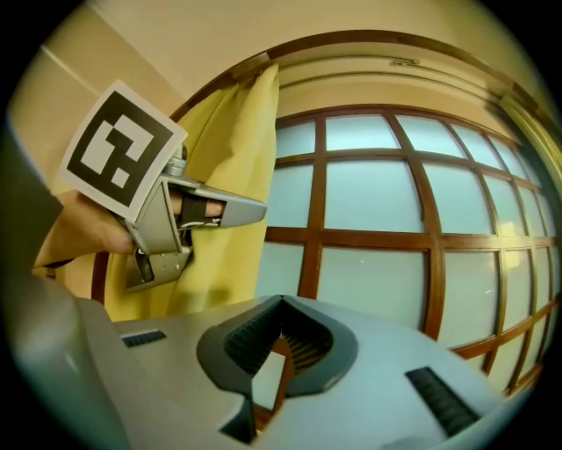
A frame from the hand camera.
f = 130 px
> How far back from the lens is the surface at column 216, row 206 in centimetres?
approximately 10.6 cm
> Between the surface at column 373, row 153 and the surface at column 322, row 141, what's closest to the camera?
the surface at column 373, row 153
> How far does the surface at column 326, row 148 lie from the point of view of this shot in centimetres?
approximately 39.2 cm
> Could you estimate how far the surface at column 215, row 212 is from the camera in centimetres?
approximately 10.7 cm
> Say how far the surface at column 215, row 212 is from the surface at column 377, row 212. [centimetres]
approximately 33.4 cm
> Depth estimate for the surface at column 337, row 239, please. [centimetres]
approximately 29.5 cm
